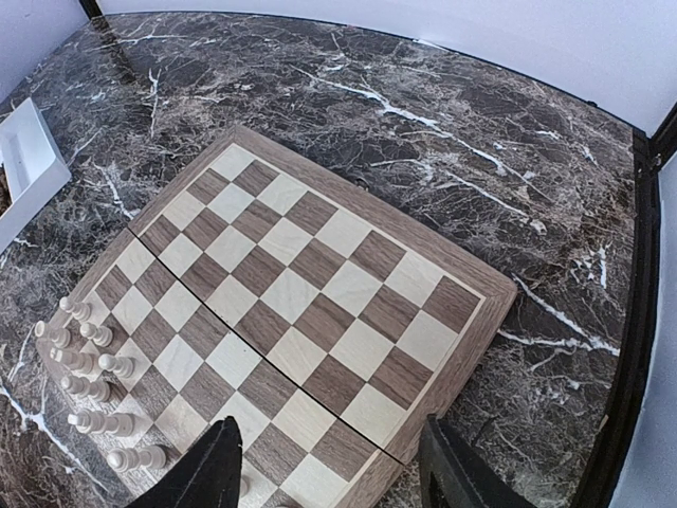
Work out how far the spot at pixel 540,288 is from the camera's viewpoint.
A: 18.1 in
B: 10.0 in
B: 10.0 in
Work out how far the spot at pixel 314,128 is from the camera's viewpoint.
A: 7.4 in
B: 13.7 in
B: 13.7 in
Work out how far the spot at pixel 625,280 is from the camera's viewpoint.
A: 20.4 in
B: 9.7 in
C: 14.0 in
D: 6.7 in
B: 9.7 in
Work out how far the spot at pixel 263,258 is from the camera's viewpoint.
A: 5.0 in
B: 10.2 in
B: 10.2 in
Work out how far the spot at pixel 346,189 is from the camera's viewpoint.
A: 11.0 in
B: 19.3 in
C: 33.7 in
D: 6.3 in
A: 11.0 in
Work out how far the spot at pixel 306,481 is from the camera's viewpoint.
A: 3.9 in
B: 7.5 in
B: 7.5 in
